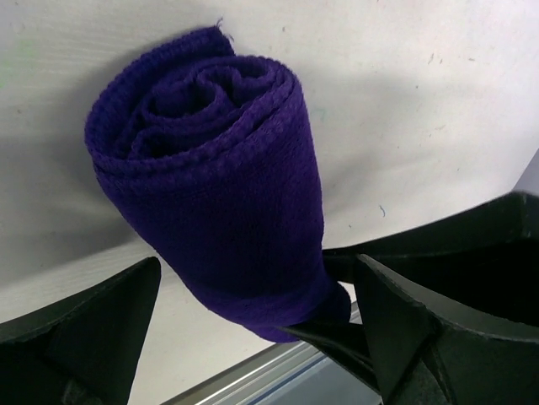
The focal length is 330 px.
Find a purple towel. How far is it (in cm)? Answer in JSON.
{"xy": [212, 190], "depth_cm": 9.2}
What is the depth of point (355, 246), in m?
0.17
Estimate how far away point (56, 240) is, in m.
0.14
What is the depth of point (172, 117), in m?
0.12
